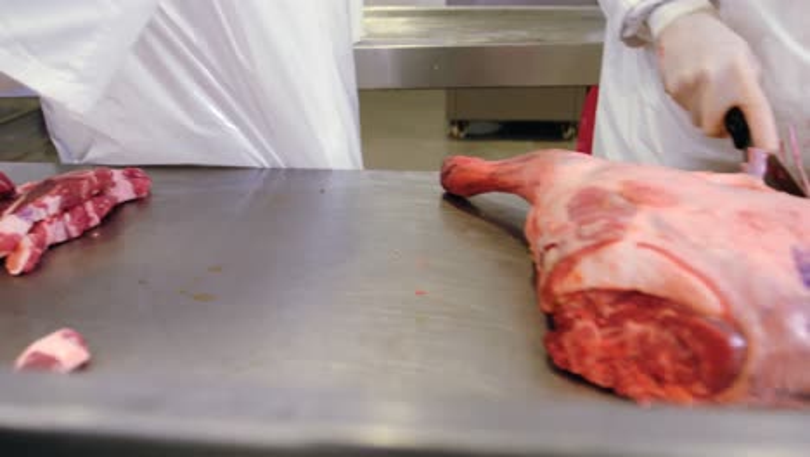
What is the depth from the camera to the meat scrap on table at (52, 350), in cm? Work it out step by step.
Edge pixels: (16, 368), (81, 335)
Actual size across the view: about 6.7 cm
Size in pixels = sqrt((81 - 16)^2 + (368 - 335)^2) = 73 px
Focal length: about 720 px
Depth = focal length * actual size / size in pixels = 720 * 6.7 / 73 = 66.1 cm
